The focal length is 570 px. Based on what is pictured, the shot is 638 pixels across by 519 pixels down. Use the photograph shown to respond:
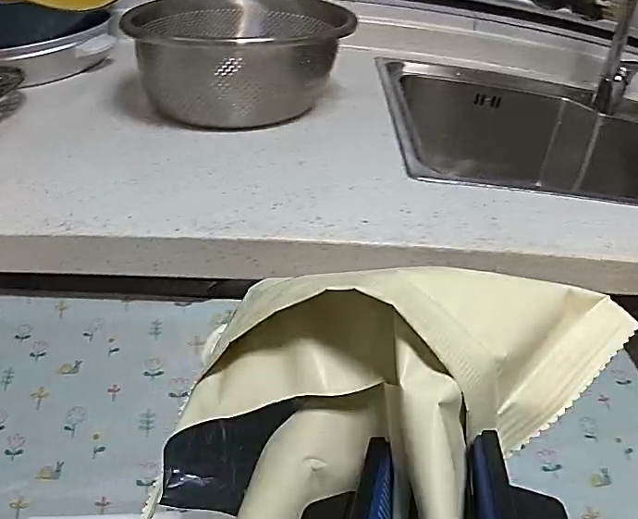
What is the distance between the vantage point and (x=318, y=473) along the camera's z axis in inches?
5.15

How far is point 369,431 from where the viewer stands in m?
0.136

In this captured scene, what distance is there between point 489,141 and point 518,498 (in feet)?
2.929

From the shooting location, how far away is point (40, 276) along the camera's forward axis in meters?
0.485

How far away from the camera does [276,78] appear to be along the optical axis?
0.573 m

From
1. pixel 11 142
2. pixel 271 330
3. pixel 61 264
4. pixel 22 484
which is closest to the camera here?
pixel 271 330

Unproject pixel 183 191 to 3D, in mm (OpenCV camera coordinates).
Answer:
(-122, -61, 497)

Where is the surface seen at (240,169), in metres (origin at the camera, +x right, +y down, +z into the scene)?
(-0.075, -0.084, 0.533)

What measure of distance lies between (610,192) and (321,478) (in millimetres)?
957

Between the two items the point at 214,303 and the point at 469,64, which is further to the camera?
the point at 469,64

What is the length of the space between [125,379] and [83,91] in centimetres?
45.6

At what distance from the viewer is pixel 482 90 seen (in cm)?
87.6

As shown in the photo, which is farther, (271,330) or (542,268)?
(542,268)

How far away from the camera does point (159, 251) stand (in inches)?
17.60

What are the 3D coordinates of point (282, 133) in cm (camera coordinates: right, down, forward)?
(-4.2, -13.5, 60.7)

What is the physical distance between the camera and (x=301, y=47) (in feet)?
1.848

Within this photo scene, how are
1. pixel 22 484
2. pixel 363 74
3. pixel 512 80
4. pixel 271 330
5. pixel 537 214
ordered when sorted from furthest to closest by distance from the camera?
1. pixel 512 80
2. pixel 363 74
3. pixel 537 214
4. pixel 22 484
5. pixel 271 330

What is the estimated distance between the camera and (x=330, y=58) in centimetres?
61.6

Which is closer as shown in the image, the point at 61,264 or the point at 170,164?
the point at 61,264

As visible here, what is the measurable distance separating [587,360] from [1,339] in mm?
466

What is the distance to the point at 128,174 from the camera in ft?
1.697

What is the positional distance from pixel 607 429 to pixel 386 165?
1.070 ft

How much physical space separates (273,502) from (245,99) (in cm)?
50.9
